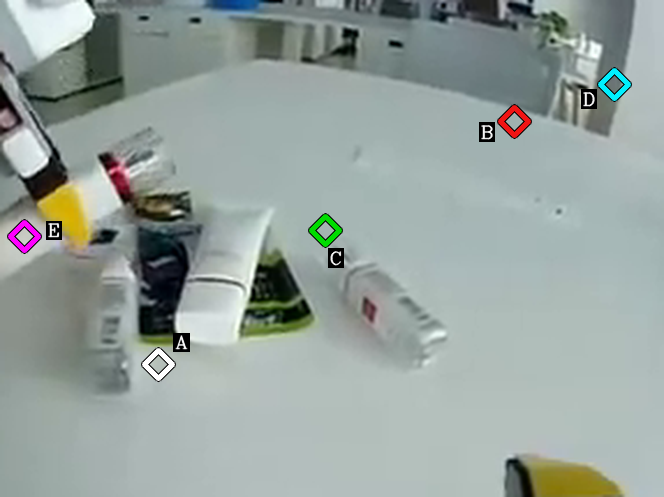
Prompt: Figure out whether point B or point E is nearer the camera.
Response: Point E.

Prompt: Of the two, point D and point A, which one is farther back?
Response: Point D.

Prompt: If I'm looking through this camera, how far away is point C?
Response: 44.8 centimetres.

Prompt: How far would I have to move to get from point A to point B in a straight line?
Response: 88.5 centimetres.

